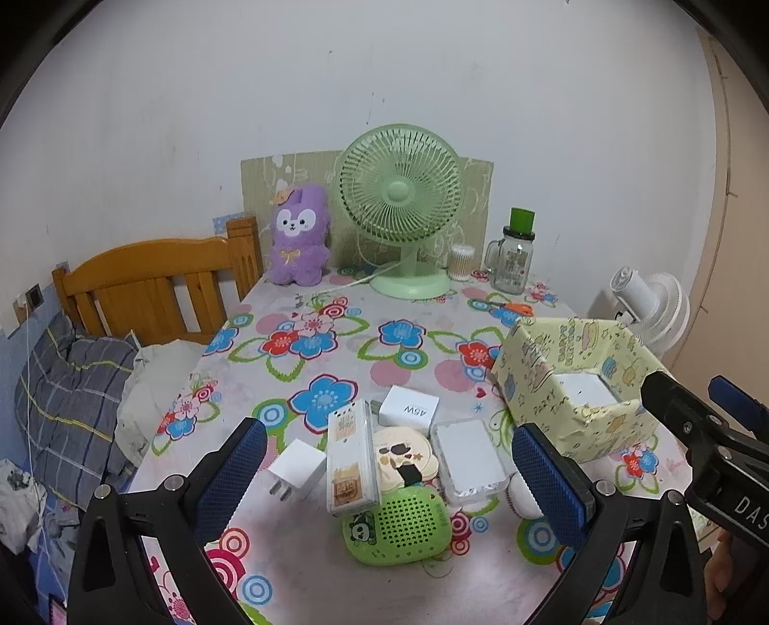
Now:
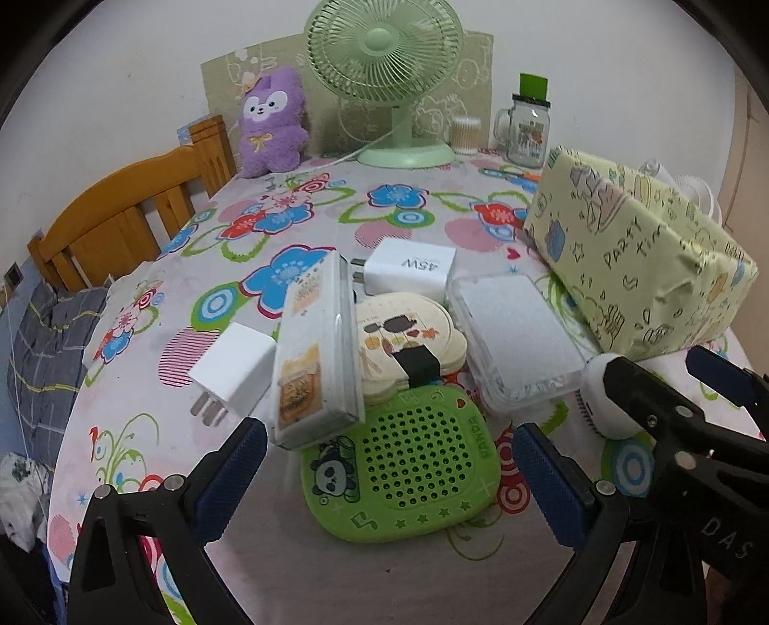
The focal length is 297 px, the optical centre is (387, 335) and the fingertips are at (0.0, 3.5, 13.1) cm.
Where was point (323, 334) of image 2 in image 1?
[361, 458]
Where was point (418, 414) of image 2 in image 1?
[409, 501]
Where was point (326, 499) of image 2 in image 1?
[357, 543]
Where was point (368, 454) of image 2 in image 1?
[381, 521]
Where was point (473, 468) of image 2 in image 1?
[436, 530]
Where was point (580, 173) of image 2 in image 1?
[528, 348]
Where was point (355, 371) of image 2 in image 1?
[376, 478]
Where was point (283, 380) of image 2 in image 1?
[336, 480]
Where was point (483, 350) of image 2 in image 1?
[447, 468]
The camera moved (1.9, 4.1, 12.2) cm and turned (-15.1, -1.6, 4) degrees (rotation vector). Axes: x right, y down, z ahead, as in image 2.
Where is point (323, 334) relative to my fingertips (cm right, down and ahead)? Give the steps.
Same point in image 1: (361, 458)
Lens distortion: small
Corrected for the turn = (361, 458) rotated by (15.1, 1.6, -4) degrees = (376, 375)
Shift in x = 376 − 323 = 53 px
Pixels from centre = 376 − 387 = -11 px
Depth = (focal length × move right − pixels from centre × move ahead) / shift = (297 × 1.9 − (-11) × 12.2) / 53 = (564.3 − (-134.2)) / 53 = 698.5 / 53 = 13.2 cm
Right of the camera = (x − centre x) × depth / focal length = (323 − 387) × 13.2 / 297 = -2.8 cm
Down from the camera = (y − centre y) × depth / focal length = (334 − 335) × 13.2 / 297 = 0.0 cm
From the fingertips = (right, down, depth) − fingertips = (-2.8, 0.0, 13.2) − (0.0, 3.5, 13.1) = (-2.8, -3.5, 0.1) cm
Would closing now pinch that exact spot? no
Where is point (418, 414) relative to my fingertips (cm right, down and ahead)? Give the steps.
Same point in image 1: (409, 501)
Lens distortion: too large to triangulate
Depth by eye ≈ 13.9 cm
Right of the camera = (x − centre x) × depth / focal length = (418 − 387) × 13.9 / 297 = 1.5 cm
Down from the camera = (y − centre y) × depth / focal length = (414 − 335) × 13.9 / 297 = 3.7 cm
From the fingertips = (right, down, depth) − fingertips = (1.5, 3.7, 13.9) − (0.0, 3.5, 13.1) = (1.5, 0.2, 0.8) cm
Would closing now pinch that exact spot? maybe
